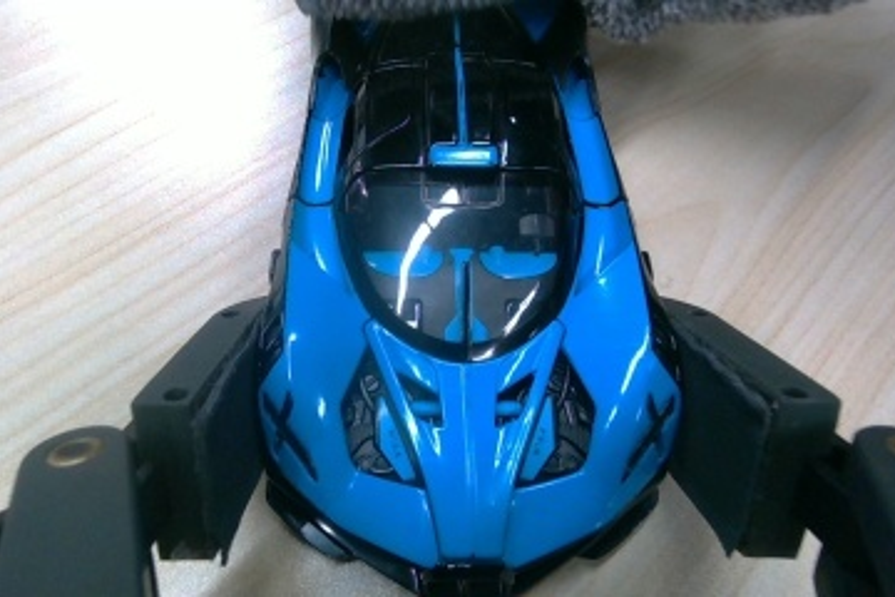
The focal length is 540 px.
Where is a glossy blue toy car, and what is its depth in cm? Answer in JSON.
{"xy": [468, 391], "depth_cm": 7.4}
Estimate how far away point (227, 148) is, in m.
0.14
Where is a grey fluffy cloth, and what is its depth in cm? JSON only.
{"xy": [622, 23], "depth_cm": 10.7}
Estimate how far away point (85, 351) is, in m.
0.11
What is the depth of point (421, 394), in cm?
7.4
